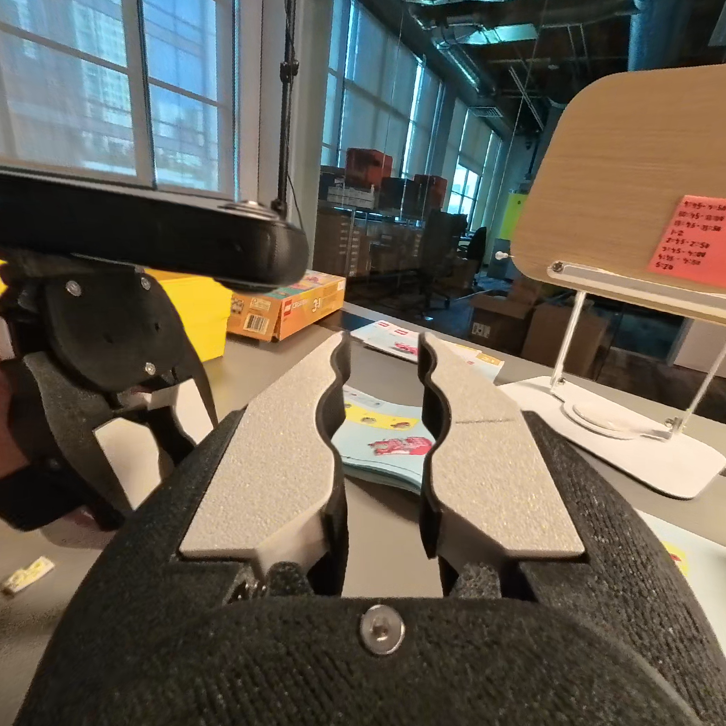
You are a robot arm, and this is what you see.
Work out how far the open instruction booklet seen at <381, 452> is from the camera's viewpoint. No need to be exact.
30 centimetres
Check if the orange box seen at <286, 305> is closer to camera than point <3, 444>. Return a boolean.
false
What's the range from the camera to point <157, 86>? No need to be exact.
281 centimetres
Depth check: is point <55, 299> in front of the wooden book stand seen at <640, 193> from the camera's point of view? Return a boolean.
true
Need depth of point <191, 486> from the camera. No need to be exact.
8 centimetres
